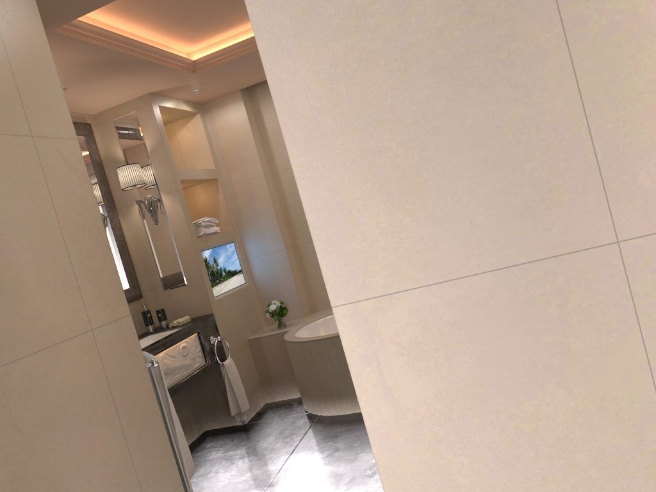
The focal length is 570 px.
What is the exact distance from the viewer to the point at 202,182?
4.72m

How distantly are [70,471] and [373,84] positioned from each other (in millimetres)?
1391

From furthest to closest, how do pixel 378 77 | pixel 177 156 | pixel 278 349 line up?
pixel 177 156
pixel 278 349
pixel 378 77

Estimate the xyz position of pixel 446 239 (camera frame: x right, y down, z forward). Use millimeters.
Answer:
(180, -9, 860)

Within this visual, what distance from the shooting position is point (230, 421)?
13.8 ft

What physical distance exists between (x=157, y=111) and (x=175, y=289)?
130 centimetres

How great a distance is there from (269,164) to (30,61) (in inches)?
119

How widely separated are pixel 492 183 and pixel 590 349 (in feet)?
0.91

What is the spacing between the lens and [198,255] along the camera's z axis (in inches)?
163

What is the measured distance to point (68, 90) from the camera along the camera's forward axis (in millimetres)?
3526

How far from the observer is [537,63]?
793mm

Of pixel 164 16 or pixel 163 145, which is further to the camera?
pixel 163 145

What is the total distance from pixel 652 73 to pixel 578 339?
1.24ft

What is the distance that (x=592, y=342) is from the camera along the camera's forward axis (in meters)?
0.82

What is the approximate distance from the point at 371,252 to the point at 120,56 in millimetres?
2856

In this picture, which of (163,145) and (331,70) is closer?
(331,70)

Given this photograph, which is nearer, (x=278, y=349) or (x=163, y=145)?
(x=163, y=145)

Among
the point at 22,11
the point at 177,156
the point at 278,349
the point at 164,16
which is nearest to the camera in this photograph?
the point at 22,11

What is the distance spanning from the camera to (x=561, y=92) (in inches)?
31.1

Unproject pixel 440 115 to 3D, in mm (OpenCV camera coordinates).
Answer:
(166, -193, 839)

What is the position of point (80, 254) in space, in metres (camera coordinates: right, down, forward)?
(-0.80, 0.03, 1.84)

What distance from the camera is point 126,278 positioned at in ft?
13.3

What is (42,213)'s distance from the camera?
173 cm
